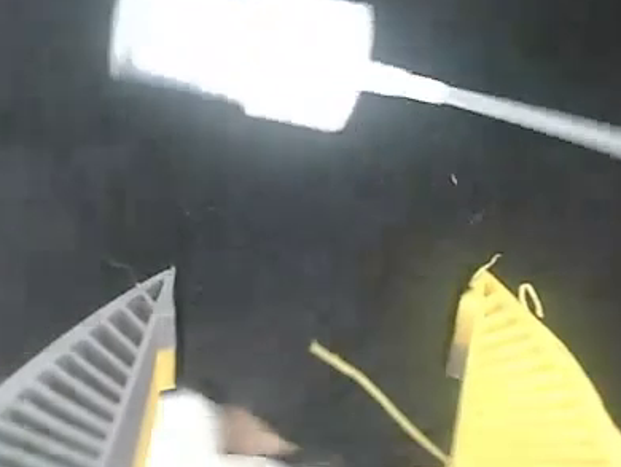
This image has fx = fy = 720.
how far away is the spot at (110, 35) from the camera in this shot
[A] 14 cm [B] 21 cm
[A] 14 cm
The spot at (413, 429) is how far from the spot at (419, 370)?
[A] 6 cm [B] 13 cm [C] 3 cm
[C] 3 cm
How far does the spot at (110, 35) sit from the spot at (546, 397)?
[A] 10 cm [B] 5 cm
[A] 10 cm
